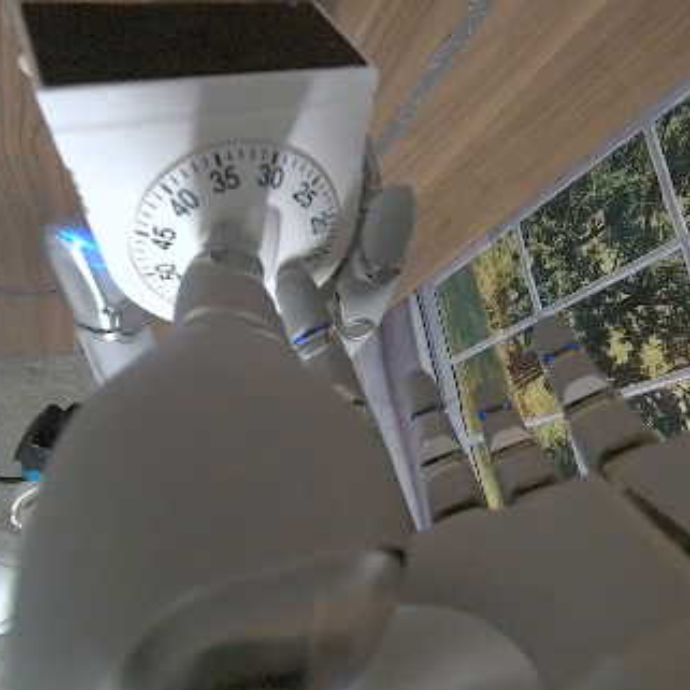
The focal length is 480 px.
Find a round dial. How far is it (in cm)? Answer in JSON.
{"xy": [252, 185], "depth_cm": 14.0}
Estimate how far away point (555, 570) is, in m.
0.06
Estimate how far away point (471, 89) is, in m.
0.46
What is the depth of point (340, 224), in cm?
16.2
